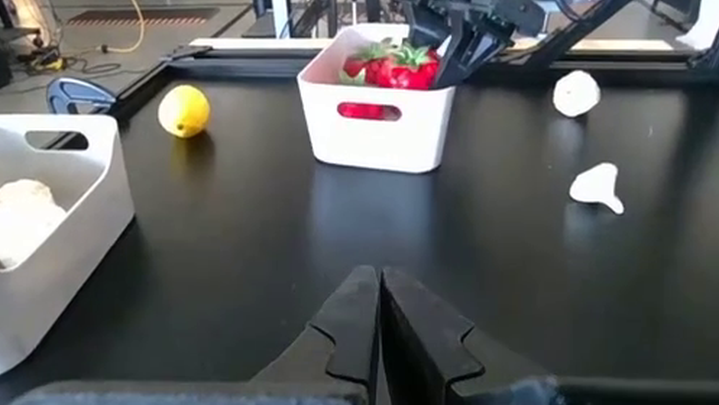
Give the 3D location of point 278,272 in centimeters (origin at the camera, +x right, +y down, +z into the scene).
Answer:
(-5.8, 5.0, 32.9)

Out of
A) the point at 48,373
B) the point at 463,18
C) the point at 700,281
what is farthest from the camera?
the point at 463,18

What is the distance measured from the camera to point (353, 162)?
0.44 meters

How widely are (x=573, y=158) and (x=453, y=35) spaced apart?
16.3 cm

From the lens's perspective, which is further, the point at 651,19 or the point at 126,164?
the point at 651,19

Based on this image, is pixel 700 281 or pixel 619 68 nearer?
pixel 700 281

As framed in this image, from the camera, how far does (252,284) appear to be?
320 mm

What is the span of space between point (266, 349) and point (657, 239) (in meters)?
0.29

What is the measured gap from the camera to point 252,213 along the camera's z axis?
1.270ft

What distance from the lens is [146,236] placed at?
1.196 feet

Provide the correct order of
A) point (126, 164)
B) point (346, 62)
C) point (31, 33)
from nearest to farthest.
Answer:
point (126, 164), point (346, 62), point (31, 33)

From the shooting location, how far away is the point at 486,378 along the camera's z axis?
0.194 ft

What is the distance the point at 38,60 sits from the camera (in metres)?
3.52

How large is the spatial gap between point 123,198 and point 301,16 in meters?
1.70

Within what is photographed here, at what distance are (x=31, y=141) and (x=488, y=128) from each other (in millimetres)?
431

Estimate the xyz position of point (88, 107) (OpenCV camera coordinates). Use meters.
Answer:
(-0.326, -0.114, 0.548)

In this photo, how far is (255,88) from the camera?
23.97 inches

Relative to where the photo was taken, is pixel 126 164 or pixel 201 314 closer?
pixel 201 314

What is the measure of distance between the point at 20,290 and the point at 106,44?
4.15 meters

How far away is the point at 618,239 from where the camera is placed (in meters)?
0.35

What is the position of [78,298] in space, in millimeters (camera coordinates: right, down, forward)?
(-193, 66, 311)

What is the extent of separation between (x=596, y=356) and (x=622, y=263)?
0.09 meters

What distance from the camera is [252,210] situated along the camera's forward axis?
0.39 m
